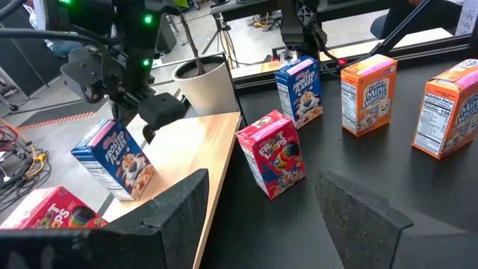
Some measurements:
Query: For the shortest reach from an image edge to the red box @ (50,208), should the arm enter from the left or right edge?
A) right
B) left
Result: B
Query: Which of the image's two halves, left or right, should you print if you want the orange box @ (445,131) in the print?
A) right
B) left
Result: A
